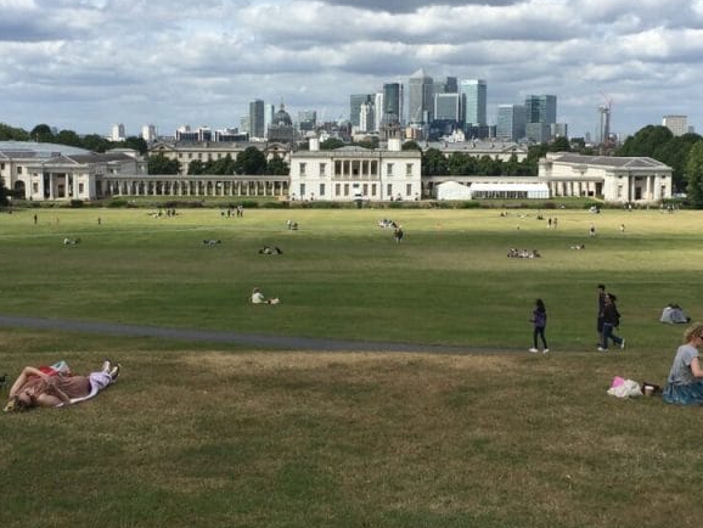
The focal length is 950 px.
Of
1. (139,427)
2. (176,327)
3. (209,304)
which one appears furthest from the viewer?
(209,304)

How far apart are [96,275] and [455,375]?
31.7 m

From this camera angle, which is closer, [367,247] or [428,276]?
[428,276]

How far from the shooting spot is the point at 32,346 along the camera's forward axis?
23586 millimetres

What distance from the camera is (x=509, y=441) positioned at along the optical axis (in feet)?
43.1

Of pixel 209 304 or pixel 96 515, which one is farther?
pixel 209 304

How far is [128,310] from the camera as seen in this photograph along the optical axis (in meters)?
33.1

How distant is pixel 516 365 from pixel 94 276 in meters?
30.7

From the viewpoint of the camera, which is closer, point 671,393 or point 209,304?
point 671,393

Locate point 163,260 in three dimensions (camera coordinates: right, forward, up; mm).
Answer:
(-10627, 53963, 173)

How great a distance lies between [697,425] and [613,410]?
4.25 ft

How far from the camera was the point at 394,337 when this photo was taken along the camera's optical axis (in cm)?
2703

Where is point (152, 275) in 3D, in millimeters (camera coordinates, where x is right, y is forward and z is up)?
(-9519, 45704, -552)

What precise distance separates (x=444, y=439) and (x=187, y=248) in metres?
50.5

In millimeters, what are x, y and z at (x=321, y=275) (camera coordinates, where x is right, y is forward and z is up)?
(-1430, 45850, -558)

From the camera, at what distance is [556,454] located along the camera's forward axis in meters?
12.5

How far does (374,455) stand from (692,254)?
170ft

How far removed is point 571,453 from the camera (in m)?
12.6

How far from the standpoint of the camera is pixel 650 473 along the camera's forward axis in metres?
11.7

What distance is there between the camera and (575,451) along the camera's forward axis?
12.6 metres

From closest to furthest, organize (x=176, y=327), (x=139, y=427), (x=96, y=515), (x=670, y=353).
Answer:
(x=96, y=515), (x=139, y=427), (x=670, y=353), (x=176, y=327)

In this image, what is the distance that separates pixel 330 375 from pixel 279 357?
8.49ft

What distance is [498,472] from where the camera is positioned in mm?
11879
